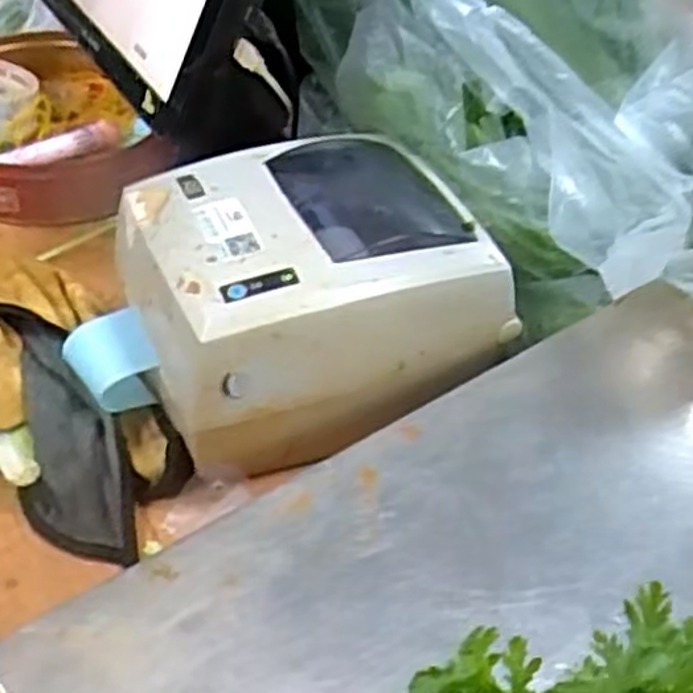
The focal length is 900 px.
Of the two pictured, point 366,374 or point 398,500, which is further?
point 366,374

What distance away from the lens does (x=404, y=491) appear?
1.604ft

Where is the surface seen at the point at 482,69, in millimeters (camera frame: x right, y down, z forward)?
(102, -208, 667)

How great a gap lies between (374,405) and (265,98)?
0.974ft

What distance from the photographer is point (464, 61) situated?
663 mm

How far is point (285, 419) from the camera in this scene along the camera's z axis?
607 mm

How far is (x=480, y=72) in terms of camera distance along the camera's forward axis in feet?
2.195

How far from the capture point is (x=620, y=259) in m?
0.621

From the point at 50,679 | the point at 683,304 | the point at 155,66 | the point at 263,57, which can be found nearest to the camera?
the point at 50,679

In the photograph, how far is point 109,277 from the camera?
818mm

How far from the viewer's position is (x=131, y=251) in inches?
25.07

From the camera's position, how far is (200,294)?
56.8 centimetres

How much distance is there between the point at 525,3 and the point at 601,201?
0.529 ft

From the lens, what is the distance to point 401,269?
59.5cm

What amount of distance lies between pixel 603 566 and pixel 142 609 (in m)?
0.228

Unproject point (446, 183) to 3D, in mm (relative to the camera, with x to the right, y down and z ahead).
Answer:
(78, -126, 690)

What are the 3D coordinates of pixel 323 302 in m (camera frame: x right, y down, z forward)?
(-0.014, -0.028, 0.567)

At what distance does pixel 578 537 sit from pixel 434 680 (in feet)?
0.513

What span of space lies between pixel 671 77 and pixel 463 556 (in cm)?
41.1

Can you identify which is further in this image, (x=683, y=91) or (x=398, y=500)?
(x=683, y=91)

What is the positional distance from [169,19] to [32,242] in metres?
0.322

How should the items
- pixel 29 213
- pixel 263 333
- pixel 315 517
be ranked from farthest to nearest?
pixel 29 213 > pixel 263 333 > pixel 315 517
